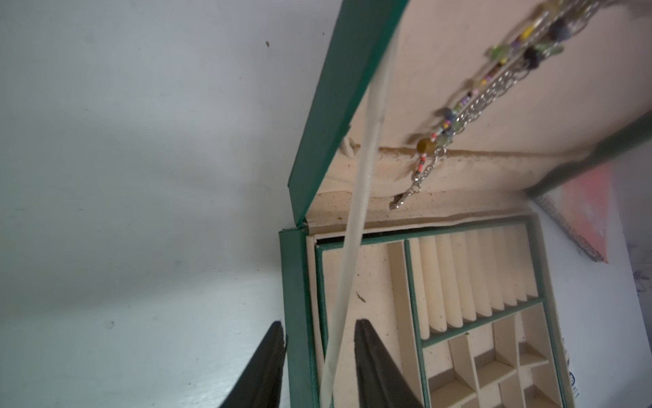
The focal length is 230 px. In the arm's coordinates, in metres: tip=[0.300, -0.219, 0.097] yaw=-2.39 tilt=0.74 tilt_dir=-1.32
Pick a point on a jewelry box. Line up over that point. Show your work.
Jewelry box: pixel (295, 299)
Where the gripper would land: (296, 308)
Offset right in the picture ≈ 0.004 m
Offset up in the picture ≈ 0.001 m
Picture right, in the arm's axes = (cos(yaw), sin(yaw)) = (cos(-2.39), sin(-2.39)) = (-0.731, -0.683)
Picture up, in the arm's axes = (-sin(yaw), cos(yaw)) = (0.683, -0.731)
Move = offset right · picture right + offset up · picture up = 0.004 · (-0.731, -0.683) + 0.001 · (0.683, -0.731) = (-0.002, -0.003) m
New position = tip + move = (0.300, -0.219) + (-0.002, -0.003) = (0.298, -0.222) m
Length of the move = √((-0.002)² + (-0.003)²) = 0.004 m
Lined up before moving (within 0.02 m)? 0.004 < 0.02, so yes
